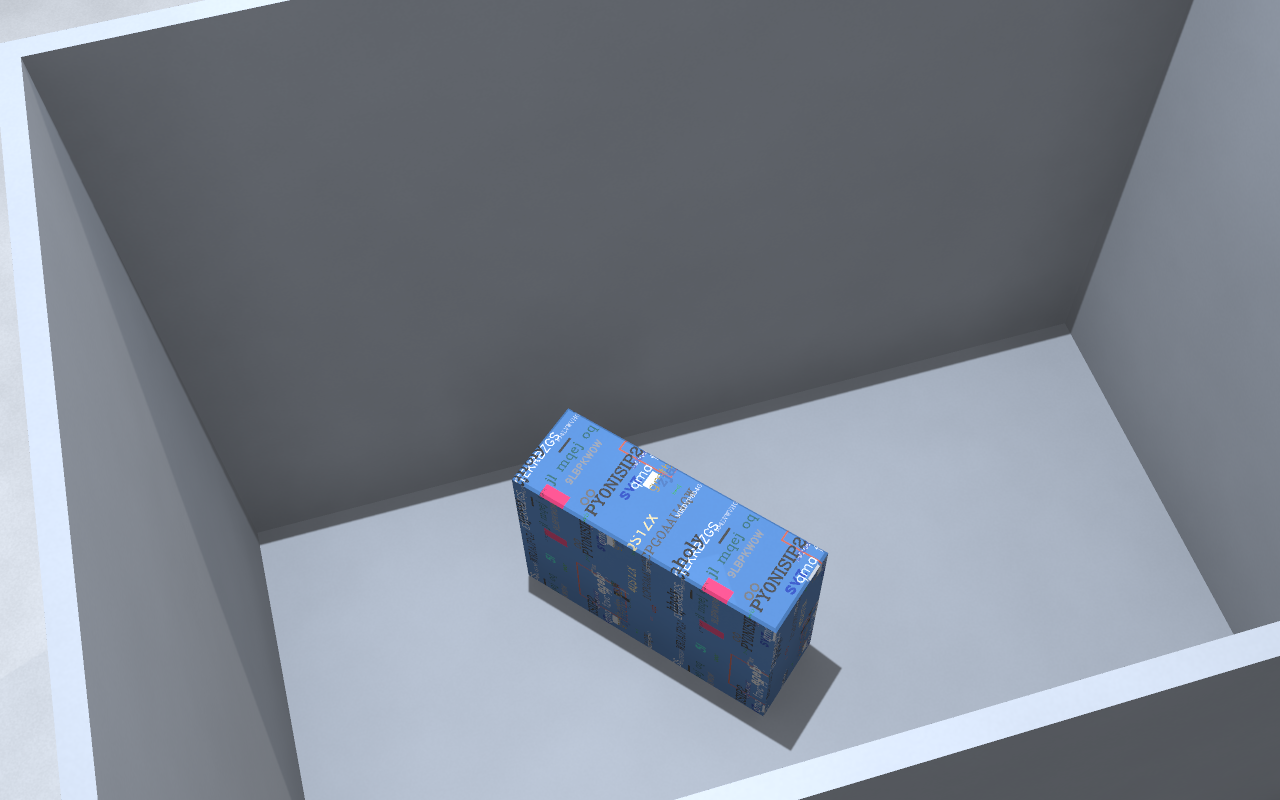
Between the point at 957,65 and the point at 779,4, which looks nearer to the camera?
the point at 779,4

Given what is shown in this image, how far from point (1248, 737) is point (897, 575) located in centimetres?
20.8

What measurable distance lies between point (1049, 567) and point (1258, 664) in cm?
24.9

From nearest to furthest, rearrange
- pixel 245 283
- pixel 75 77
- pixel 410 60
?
pixel 75 77 < pixel 410 60 < pixel 245 283

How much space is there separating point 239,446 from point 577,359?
0.105 meters

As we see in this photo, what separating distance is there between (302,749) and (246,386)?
0.114m

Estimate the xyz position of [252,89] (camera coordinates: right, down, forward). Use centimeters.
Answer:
(-8.7, -7.0, 34.2)

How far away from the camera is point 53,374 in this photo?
0.900 ft

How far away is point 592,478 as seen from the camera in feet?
1.428

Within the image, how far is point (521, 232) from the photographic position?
41.1cm

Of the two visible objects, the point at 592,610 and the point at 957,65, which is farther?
the point at 592,610

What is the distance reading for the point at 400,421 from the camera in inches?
18.52

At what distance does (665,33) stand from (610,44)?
1.4 cm

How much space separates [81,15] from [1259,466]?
49.1 cm

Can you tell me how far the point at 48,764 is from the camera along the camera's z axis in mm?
463

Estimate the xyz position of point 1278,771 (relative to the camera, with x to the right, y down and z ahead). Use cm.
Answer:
(13.4, 7.8, 31.8)

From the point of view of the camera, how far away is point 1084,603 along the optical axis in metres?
0.483

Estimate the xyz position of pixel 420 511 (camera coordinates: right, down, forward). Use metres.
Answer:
(-0.073, 0.037, 0.504)

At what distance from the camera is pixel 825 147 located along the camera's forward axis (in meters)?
0.419

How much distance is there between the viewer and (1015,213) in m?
0.473

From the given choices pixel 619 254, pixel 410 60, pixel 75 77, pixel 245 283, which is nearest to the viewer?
pixel 75 77

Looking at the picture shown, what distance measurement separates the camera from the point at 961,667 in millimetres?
472
